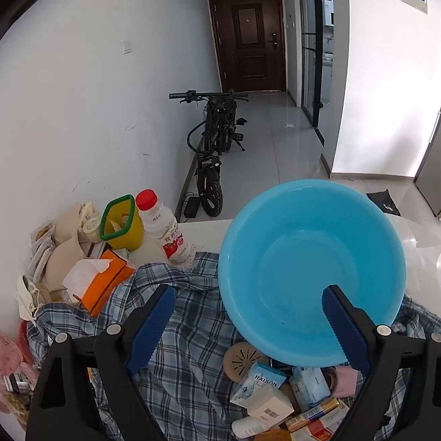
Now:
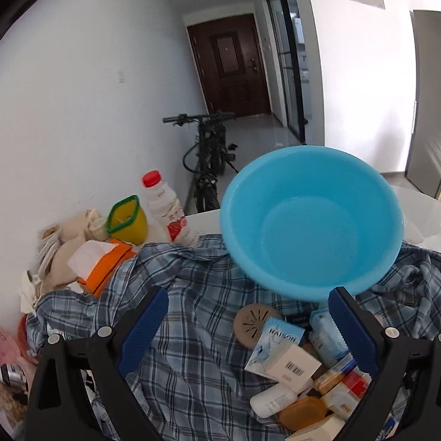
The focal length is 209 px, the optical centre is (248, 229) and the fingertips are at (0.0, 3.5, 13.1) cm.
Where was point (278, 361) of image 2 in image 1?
[258, 407]
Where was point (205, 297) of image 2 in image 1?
[198, 332]
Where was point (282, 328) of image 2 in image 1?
[266, 375]
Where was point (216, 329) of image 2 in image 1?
[207, 362]
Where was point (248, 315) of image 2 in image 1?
[237, 354]
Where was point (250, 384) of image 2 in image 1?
[233, 408]
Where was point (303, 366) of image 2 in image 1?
[278, 411]
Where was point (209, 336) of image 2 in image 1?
[200, 372]
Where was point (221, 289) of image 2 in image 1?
[214, 322]
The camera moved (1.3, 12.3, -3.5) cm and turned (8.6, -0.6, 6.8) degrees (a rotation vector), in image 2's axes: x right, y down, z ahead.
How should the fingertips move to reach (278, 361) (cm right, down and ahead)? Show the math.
In image 1: (258, 407)
Lens distortion: too large to triangulate
Depth ≈ 21.1 cm
Right of the camera ≈ 3.5 cm
Down from the camera ≈ 15.7 cm
From the fingertips = (right, down, depth) - fingertips = (3.5, 15.7, 21.1) - (0.0, 3.5, 13.1) = (3.5, 12.2, 8.0) cm
Would the fingertips close on that exact spot? no
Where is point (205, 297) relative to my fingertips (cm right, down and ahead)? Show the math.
In image 1: (198, 332)
Lens distortion: too large to triangulate
Depth ≈ 32.9 cm
Right of the camera ≈ -7.2 cm
Down from the camera ≈ 11.4 cm
From the fingertips = (right, down, depth) - fingertips = (-7.2, 11.4, 32.9) - (0.0, 3.5, 13.1) = (-7.2, 7.9, 19.8) cm
Would the fingertips close on that exact spot? no
